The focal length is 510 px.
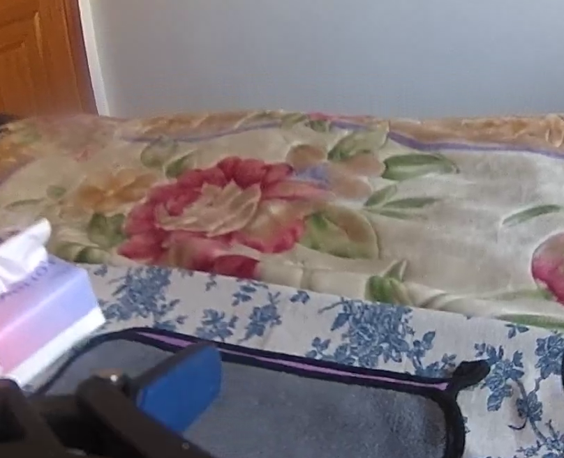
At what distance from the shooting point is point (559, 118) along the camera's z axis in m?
0.665

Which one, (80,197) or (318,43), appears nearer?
(80,197)

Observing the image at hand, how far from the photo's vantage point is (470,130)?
0.693 meters

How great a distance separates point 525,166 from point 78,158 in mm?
722

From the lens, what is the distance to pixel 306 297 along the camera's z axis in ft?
1.369

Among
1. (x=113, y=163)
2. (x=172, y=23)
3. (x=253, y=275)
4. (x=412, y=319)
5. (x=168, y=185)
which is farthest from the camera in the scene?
(x=172, y=23)

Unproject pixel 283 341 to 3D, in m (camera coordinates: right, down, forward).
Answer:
(-0.001, 0.086, 0.390)

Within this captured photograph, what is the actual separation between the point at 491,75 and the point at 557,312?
1.145 meters

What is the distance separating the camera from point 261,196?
65.2cm

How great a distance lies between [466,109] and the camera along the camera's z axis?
56.04 inches

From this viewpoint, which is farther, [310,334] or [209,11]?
[209,11]

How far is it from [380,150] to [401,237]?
209mm

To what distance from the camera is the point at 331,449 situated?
283mm

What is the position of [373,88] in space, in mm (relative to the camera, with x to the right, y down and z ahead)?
(271, -428, 1520)

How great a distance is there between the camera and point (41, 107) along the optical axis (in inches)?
67.43

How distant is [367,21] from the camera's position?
4.663 ft

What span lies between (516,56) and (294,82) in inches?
27.45

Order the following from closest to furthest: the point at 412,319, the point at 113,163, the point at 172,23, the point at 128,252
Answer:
the point at 412,319 < the point at 128,252 < the point at 113,163 < the point at 172,23

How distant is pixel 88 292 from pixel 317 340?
0.653 ft

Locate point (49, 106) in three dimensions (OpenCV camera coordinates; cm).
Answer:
(-88.2, -43.7, 174.7)

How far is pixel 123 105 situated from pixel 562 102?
160.5 cm

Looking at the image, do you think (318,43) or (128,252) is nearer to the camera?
(128,252)

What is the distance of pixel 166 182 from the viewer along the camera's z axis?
29.07 inches
